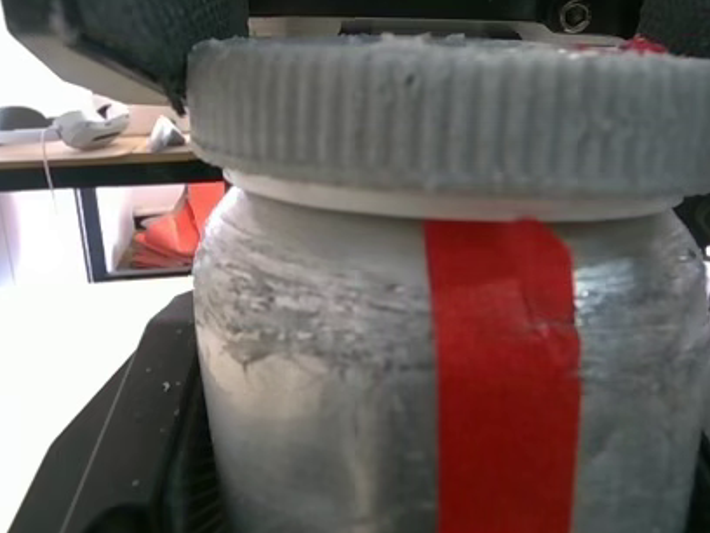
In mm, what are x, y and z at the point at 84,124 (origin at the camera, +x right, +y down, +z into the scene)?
(-448, -236, 1132)

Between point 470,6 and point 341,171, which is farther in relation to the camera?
point 470,6

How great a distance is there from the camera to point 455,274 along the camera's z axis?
2.23 inches

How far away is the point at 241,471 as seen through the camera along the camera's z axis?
2.54 inches

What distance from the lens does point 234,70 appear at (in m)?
0.060

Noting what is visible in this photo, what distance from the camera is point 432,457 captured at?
0.187 feet

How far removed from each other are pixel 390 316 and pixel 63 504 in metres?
0.033

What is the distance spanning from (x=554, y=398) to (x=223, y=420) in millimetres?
30

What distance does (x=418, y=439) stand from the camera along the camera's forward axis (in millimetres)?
57

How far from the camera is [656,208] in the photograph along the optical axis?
6.0 cm

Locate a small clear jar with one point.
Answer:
(451, 448)

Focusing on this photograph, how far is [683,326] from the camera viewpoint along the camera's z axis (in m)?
0.061

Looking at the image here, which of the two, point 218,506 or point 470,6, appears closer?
point 218,506

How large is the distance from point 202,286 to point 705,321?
0.155 feet

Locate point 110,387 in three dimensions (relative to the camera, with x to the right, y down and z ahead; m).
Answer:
(-0.025, 0.012, 0.071)

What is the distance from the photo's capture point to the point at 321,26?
0.116m

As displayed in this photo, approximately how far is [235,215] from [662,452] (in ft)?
0.143
